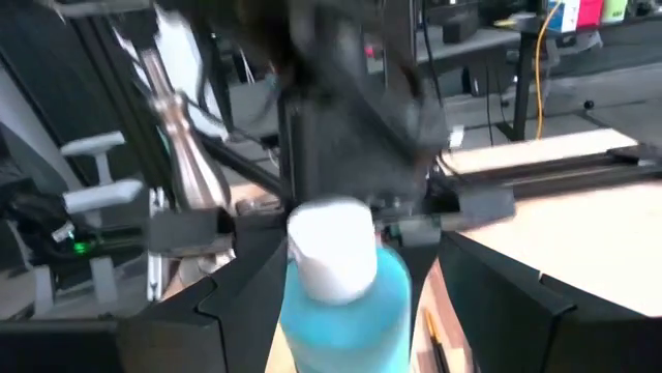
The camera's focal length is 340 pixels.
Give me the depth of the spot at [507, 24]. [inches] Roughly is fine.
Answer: Approximately 87 inches.
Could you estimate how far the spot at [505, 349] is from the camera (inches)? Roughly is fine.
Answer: Approximately 3 inches.
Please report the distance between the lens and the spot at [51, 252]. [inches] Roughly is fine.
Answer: Approximately 21 inches.
